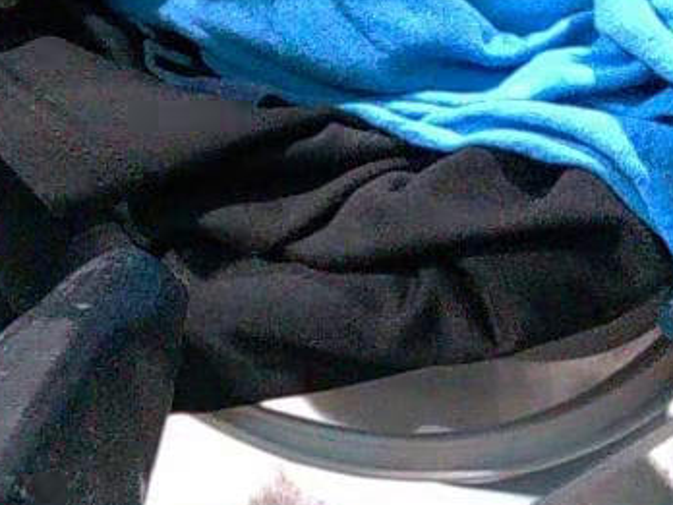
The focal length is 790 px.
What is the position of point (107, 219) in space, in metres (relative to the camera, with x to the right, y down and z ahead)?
(-0.053, -0.007, 0.184)

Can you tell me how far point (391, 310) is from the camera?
170mm

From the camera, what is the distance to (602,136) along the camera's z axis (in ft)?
0.503

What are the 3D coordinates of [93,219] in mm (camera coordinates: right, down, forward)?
(-56, -8, 186)

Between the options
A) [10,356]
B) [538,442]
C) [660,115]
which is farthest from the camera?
[538,442]

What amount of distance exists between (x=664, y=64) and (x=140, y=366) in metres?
0.108

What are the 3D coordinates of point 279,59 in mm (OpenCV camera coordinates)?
(-14, -47, 195)

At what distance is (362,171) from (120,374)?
0.361 ft

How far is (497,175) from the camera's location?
16.8cm

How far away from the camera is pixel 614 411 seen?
0.232 m

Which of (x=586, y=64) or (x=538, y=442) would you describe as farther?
(x=538, y=442)

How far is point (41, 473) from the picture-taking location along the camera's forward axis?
0.207 ft

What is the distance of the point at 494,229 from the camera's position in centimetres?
16.0

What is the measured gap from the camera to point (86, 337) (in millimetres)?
76

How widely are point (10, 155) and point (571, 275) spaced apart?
12.3 cm

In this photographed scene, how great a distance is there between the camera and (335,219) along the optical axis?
17.6 cm

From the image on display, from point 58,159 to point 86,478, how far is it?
0.115 metres

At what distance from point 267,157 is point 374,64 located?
33 mm

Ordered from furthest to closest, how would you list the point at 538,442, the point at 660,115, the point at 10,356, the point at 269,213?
1. the point at 538,442
2. the point at 269,213
3. the point at 660,115
4. the point at 10,356

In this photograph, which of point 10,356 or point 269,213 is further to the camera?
point 269,213

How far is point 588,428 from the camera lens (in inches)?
9.30

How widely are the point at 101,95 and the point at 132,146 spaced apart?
0.065ft
